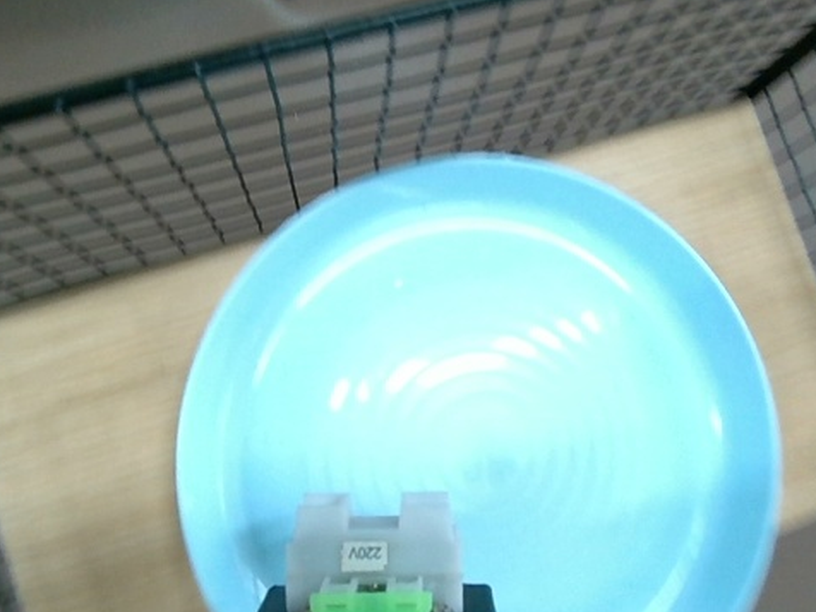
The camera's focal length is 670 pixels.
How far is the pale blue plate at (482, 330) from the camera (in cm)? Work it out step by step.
True span ≈ 18.8 cm
Edge pixels: (191, 374), (779, 457)
Span in pixels = √((779 - 191)² + (457 - 374)²) = 594 px
Distance from the camera = focal length · true span / span in pixels = 670 · 18.8 / 594 = 21.2 cm
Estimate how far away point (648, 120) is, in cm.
23.2
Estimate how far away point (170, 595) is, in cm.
20.5
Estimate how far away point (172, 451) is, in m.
0.209
